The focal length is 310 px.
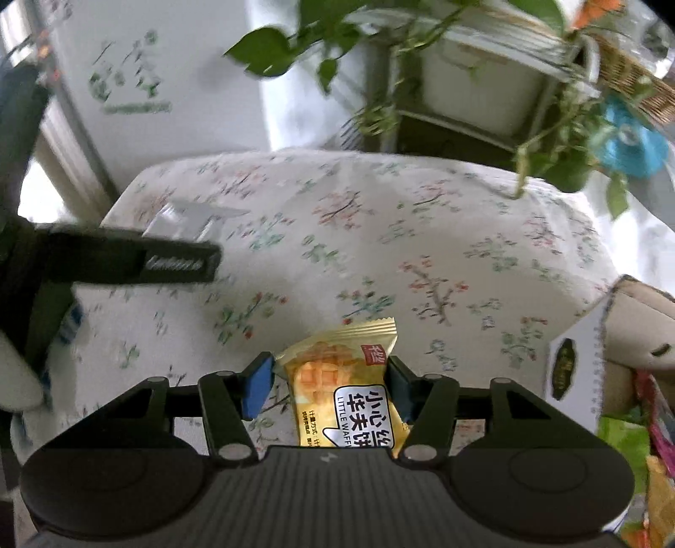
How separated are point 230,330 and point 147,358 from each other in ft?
0.210

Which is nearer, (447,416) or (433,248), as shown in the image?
(447,416)

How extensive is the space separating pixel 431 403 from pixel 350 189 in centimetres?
23.6

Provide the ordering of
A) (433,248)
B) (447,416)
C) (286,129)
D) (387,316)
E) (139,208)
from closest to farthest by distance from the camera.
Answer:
(447,416) < (387,316) < (433,248) < (139,208) < (286,129)

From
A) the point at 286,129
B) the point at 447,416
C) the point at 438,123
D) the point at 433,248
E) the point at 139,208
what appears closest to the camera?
the point at 447,416

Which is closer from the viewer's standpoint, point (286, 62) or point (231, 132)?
point (286, 62)

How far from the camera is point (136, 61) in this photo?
25.4 centimetres

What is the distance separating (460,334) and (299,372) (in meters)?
0.118

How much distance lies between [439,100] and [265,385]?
513 millimetres

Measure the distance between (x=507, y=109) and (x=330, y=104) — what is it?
10.94 inches

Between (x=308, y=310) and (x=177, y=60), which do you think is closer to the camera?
(x=308, y=310)

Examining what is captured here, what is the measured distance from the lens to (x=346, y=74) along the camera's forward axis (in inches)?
14.66

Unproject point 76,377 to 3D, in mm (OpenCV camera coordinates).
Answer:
(-192, 69, 175)

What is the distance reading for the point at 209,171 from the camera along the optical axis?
0.306 metres

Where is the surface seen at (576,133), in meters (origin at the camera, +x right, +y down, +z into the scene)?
(0.234, -0.145, 0.199)

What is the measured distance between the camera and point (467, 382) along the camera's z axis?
0.173 metres

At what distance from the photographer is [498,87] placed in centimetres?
34.7

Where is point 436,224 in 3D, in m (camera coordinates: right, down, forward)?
(0.091, -0.053, 0.250)

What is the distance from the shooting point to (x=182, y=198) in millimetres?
281

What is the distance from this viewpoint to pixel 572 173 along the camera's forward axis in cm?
21.3

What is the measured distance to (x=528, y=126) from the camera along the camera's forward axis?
0.365 m

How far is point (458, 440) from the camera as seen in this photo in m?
0.152

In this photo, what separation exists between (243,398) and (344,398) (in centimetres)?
4.2
